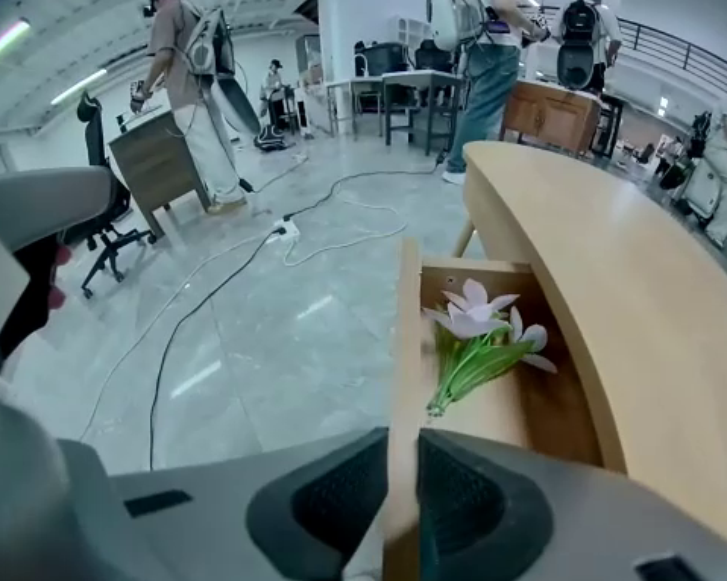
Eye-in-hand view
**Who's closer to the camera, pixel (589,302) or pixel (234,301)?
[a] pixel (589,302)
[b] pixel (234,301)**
a

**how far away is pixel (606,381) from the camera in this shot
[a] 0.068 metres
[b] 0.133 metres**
a

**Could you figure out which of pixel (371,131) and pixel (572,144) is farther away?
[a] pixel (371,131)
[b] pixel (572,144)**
a

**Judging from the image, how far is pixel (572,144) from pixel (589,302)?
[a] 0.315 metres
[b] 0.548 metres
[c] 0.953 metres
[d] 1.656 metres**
d

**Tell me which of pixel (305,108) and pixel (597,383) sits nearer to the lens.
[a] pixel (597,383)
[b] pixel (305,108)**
a

